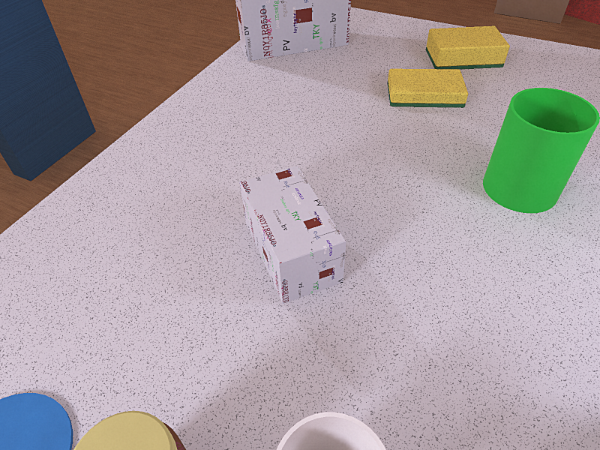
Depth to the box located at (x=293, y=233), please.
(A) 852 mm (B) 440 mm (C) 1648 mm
(B) 440 mm
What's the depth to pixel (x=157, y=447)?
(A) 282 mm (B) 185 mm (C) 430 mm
(A) 282 mm
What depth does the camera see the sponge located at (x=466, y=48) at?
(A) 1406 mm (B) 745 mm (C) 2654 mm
(B) 745 mm
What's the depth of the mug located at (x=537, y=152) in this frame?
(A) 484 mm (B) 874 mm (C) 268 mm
(A) 484 mm
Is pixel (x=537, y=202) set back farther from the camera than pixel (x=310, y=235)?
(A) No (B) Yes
(B) Yes
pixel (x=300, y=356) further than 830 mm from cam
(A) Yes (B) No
(B) No
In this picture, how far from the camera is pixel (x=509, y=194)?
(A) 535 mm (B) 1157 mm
(A) 535 mm
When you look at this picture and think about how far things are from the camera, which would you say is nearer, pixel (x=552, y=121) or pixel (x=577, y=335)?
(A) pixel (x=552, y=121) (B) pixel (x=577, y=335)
(B) pixel (x=577, y=335)
